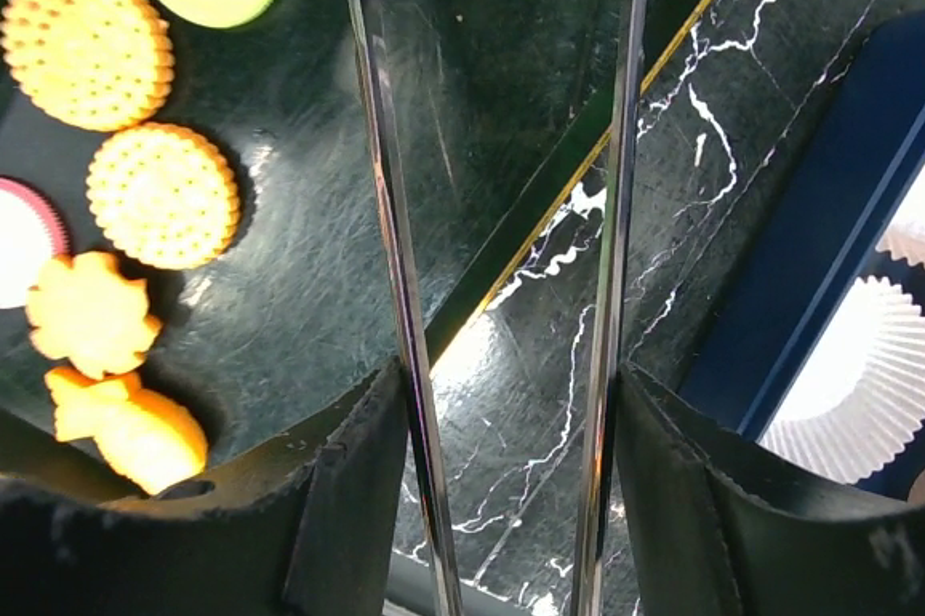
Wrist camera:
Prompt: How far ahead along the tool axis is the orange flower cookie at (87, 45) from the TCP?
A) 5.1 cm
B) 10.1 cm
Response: B

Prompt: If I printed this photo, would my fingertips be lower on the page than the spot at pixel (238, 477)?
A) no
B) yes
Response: A

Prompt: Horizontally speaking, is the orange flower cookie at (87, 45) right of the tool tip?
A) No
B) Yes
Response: A

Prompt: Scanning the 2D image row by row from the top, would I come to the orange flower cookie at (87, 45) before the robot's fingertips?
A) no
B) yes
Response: B

